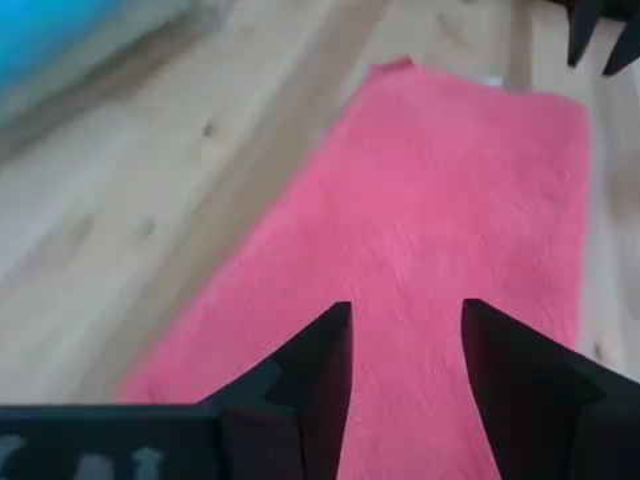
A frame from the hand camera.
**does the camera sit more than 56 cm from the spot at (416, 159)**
No.

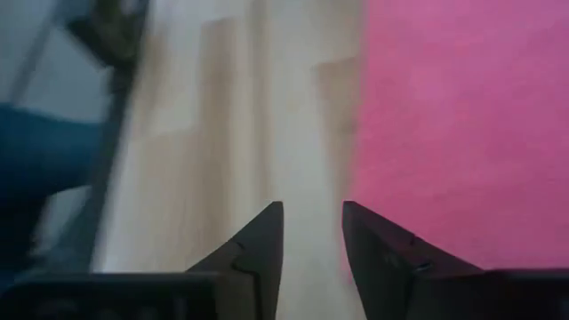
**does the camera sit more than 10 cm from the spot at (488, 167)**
Yes.

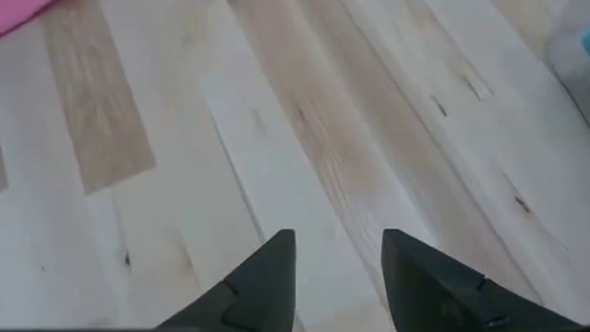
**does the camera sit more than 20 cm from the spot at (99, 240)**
Yes.

